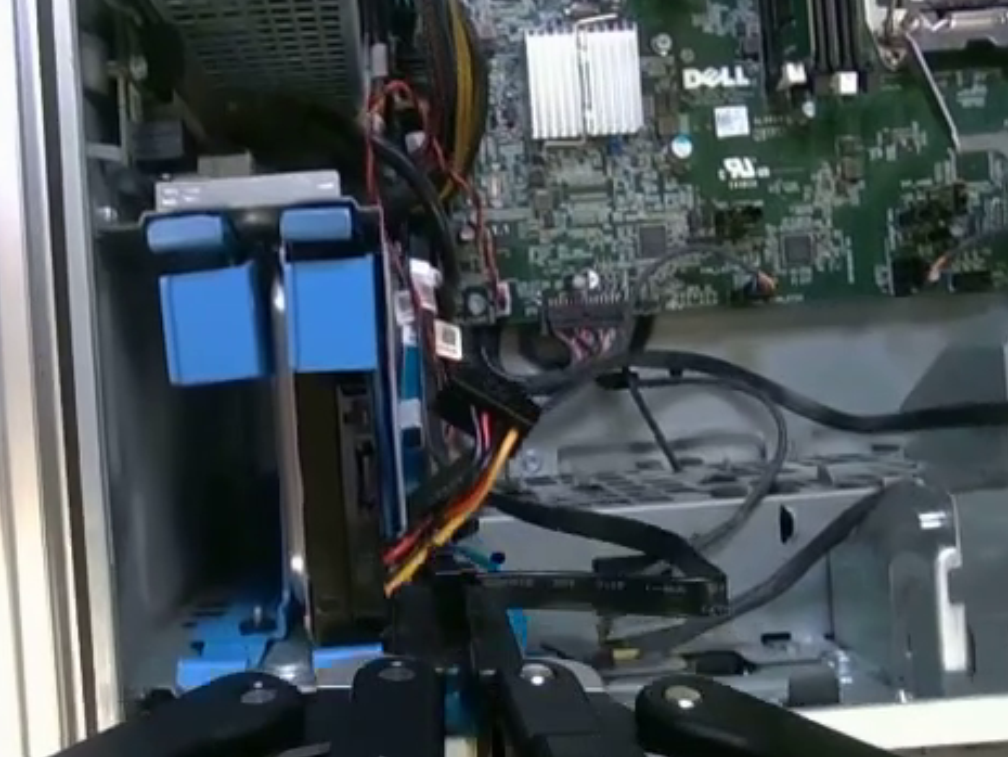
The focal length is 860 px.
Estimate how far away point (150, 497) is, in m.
0.244
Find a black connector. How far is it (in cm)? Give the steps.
Position in the image: (473, 387)
Endpoints: (445, 384), (532, 427)
Apparent size = sqrt((532 - 445)**2 + (427 - 384)**2) = 97 px
True size ~ 2.3 cm
Distance = focal length * true size / apparent size = 860 * 2.3 / 97 = 20.4 cm
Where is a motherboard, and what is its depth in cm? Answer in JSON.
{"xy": [785, 53], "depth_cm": 32.4}
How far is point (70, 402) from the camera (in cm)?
19.3
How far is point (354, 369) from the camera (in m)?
0.206
